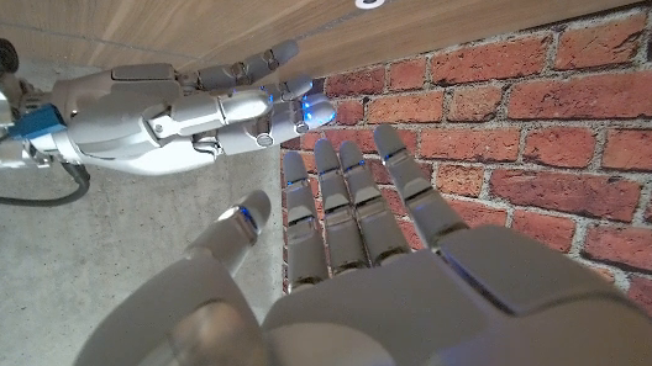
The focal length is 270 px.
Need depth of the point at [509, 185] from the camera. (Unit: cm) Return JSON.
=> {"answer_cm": 53.6}
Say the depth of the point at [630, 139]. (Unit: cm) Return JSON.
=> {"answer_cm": 43.4}
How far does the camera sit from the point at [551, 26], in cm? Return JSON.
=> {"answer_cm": 48.5}
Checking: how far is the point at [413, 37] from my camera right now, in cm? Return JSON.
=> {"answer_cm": 52.9}
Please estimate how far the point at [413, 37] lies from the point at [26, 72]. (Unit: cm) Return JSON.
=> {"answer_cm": 83.2}
